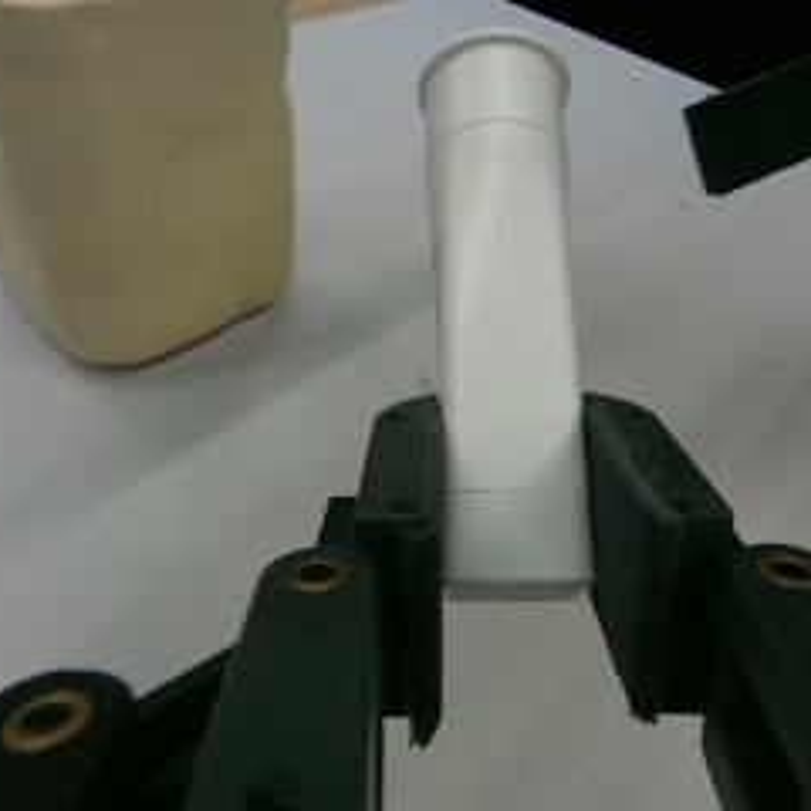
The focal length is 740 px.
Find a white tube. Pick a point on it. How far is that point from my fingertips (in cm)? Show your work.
Where the fingertips would meet: at (512, 454), depth: about 11.4 cm
White tube: at (495, 76), depth: about 11.2 cm
Forward = object depth - fingertip depth = 11.2 - 11.4 = -0.2 cm
Right of the fingertips: about -0.3 cm
Down from the fingertips: about -5.8 cm
Straight-line distance = sqrt(forward^2 + right^2 + down^2) = sqrt((-0.2)^2 + (-0.3)^2 + (-5.8)^2) = 5.8 cm
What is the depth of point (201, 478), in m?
0.214
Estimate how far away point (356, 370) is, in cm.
25.3
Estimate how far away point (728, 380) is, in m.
0.274
